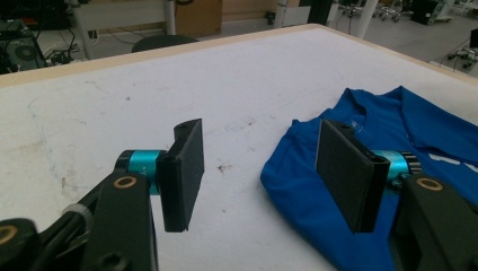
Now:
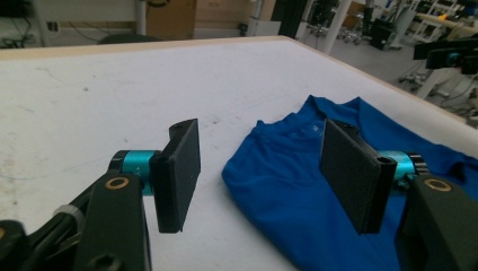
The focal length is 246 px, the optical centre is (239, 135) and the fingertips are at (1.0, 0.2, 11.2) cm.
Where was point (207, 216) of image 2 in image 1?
[248, 219]
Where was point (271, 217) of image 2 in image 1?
[312, 221]
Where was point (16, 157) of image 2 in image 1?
[76, 167]
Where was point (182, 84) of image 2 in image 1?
[215, 86]
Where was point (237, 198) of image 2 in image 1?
[277, 202]
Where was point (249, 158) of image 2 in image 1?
[286, 159]
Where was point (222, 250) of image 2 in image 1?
[265, 253]
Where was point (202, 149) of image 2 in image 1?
[238, 152]
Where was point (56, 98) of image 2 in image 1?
[104, 109]
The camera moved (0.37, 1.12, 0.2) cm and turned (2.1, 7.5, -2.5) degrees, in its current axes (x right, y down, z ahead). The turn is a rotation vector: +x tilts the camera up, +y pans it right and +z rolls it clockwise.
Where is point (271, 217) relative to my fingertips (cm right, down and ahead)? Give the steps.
Match in image 1: (312, 221)
Lens distortion: small
Corrected for the turn = (312, 221) rotated by (-2.1, -7.5, 2.5) degrees = (275, 231)
Shift in y = 231 - 217 = 14 px
Pixels from centre = 231 - 135 = 96 px
Depth = (focal length * move down - pixels from centre * move ahead) / shift = (246 * 1.12 - 96 * 0.2) / 14 = (275.52 - 19.2) / 14 = 256.32 / 14 = 18.3 cm
Right of the camera = (x - centre x) * depth / focal length = (271 - 239) * 18.3 / 246 = 2.4 cm
Down from the camera = (y - centre y) * depth / focal length = (217 - 135) * 18.3 / 246 = 6.1 cm
Offset = (right, down, depth) - fingertips = (2.4, 6.1, 18.3) - (1.0, 0.2, 11.2) = (1.4, 5.9, 7.1) cm
Is that point where the fingertips would close? no
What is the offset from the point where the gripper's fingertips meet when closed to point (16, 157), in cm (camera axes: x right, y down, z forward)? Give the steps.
Match in image 1: (76, 167)
Lens distortion: small
Corrected for the turn = (76, 167) rotated by (-2.1, -7.5, 2.5) degrees = (22, 171)
Shift in y = 171 - 157 = 14 px
Pixels from centre = 171 - 135 = 36 px
Depth = (focal length * move down - pixels from centre * move ahead) / shift = (246 * 1.12 - 36 * 0.2) / 14 = (275.52 - 7.2) / 14 = 268.32 / 14 = 19.2 cm
Right of the camera ≈ -17.6 cm
Down from the camera ≈ 1.7 cm
Offset = (right, down, depth) - fingertips = (-17.6, 1.7, 19.2) - (1.0, 0.2, 11.2) = (-18.6, 1.5, 8.0) cm
Is that point where the fingertips would close? no
